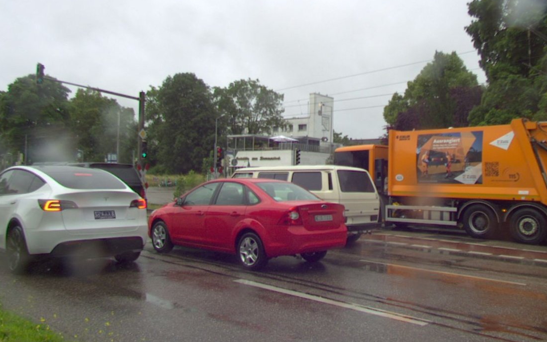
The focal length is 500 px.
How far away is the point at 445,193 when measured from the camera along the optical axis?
14.8 metres

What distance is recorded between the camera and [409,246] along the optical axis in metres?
15.4

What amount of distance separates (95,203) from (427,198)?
452 inches

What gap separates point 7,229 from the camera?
7.78 meters

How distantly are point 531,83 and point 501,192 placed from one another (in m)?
17.9

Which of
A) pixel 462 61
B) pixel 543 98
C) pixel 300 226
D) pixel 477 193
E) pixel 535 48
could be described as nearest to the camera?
pixel 300 226

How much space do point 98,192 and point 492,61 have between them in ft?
113

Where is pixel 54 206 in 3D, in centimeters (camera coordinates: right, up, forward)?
(-298, -47, 693)

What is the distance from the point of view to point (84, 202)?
705cm

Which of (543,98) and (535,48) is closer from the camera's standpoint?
(543,98)

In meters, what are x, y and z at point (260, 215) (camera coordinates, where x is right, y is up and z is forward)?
(-0.21, -0.69, 8.02)

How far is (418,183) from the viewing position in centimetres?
1542

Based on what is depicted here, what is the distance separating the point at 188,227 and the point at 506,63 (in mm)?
26777

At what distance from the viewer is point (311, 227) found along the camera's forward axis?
7.85m

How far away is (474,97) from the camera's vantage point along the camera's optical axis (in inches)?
1697

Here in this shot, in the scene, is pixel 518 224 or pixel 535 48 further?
pixel 535 48

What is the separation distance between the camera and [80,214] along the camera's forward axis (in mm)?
7025

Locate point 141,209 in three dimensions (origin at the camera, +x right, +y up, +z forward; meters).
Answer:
(-2.00, -0.56, 7.69)

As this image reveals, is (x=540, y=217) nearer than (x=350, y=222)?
No

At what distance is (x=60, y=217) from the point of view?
6913 millimetres

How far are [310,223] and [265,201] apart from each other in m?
0.82

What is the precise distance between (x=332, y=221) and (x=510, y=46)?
2462 cm

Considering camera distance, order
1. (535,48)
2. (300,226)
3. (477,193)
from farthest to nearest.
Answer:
1. (535,48)
2. (477,193)
3. (300,226)
